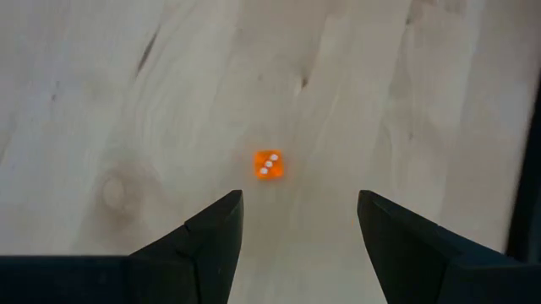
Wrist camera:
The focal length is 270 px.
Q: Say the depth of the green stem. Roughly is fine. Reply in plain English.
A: I can't find the green stem in this picture.
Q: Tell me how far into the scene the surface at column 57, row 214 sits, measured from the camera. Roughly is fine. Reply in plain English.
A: Estimated at 6 in.
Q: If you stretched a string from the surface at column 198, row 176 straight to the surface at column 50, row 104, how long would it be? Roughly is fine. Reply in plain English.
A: It comes to 4 in.
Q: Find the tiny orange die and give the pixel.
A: column 268, row 165
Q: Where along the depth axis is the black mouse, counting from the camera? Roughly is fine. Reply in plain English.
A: I can't see the black mouse here.
